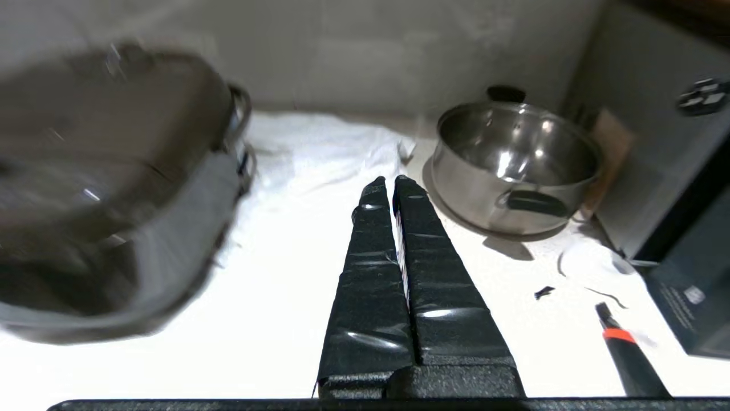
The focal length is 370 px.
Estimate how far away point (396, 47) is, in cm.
68.3
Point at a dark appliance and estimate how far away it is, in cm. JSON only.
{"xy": [685, 286], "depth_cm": 40.9}
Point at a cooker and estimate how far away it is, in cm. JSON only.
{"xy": [114, 189], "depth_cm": 30.7}
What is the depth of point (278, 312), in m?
0.421
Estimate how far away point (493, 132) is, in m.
0.631
